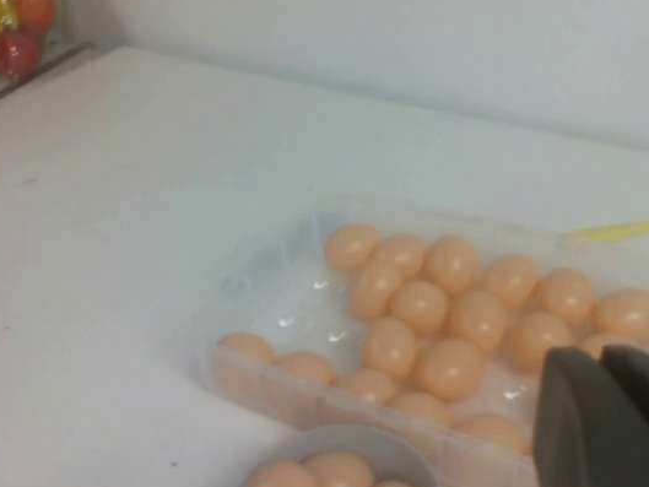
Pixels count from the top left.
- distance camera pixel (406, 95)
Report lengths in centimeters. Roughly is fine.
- 86 cm
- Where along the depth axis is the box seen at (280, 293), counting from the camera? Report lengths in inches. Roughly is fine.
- 24 in
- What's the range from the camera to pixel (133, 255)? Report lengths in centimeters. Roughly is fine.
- 71 cm
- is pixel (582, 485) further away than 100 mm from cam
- nope
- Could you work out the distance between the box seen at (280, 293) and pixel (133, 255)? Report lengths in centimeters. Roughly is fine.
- 17 cm
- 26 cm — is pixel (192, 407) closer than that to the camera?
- nope
